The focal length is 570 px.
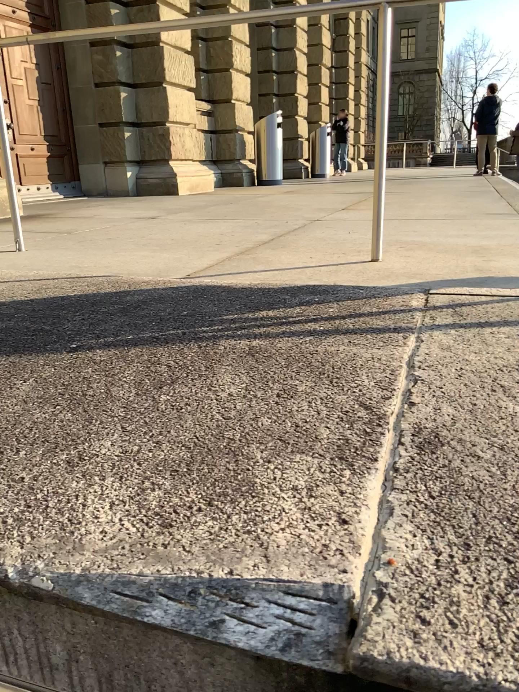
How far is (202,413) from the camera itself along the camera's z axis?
0.89 metres

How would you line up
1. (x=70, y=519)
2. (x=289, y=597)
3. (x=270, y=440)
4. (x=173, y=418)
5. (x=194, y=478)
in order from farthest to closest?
1. (x=173, y=418)
2. (x=270, y=440)
3. (x=194, y=478)
4. (x=70, y=519)
5. (x=289, y=597)

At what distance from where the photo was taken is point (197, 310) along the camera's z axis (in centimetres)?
150

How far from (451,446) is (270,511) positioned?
0.90ft

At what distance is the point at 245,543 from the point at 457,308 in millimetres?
1054

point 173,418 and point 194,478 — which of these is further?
point 173,418

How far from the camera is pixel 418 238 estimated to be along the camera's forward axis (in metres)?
3.00

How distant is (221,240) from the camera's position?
3.28 m

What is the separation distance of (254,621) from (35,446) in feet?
1.45

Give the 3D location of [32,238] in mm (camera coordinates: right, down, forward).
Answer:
(-1356, -603, 3443)

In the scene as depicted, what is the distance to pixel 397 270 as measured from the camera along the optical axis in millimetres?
2098

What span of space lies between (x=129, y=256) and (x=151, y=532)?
2155 millimetres

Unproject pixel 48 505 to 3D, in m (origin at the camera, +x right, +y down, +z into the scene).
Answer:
(-0.25, 0.20, 0.68)

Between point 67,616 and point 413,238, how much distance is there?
2.65 metres

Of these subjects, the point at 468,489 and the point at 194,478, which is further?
the point at 194,478

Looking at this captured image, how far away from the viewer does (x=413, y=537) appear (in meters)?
0.60

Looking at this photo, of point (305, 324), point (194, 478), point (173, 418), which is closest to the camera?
point (194, 478)

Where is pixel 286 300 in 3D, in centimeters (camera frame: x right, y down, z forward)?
(8, -11, 161)

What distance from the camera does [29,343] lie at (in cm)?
126

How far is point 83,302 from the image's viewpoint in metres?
1.62

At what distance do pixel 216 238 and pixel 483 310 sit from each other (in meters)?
2.21

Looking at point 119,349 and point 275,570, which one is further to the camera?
point 119,349

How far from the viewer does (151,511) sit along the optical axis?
66 centimetres
